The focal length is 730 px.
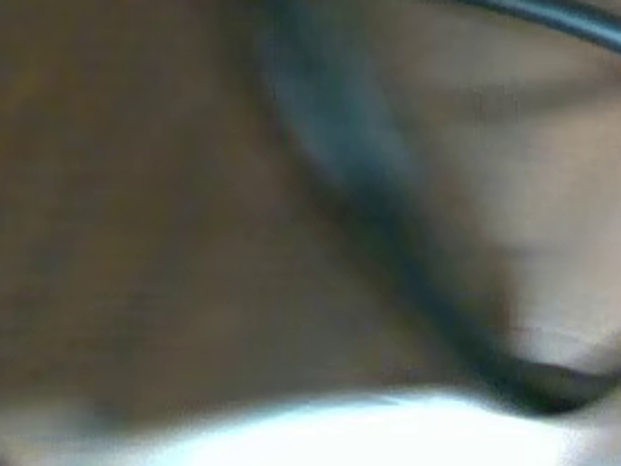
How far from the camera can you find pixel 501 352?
0.119 metres

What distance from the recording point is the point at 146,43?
0.329ft

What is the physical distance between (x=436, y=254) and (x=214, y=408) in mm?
41

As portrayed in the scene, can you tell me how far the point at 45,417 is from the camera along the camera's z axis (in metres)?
0.104

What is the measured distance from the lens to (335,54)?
0.106 metres

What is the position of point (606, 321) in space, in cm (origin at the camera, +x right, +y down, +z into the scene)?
(4.7, 1.4, 12.2)

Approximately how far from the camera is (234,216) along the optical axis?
0.106 m

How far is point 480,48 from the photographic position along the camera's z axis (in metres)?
0.111

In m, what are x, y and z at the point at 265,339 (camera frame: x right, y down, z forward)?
(-0.007, 0.016, 0.110)

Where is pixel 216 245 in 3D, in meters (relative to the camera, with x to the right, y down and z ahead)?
(-0.014, 0.002, 0.106)

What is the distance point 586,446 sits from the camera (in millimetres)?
124

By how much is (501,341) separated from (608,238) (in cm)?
2.3

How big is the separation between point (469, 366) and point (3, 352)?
0.235ft

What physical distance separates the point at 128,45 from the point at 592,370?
0.089 metres

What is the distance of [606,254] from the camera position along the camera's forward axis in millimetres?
120

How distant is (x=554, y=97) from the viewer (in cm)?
11.5
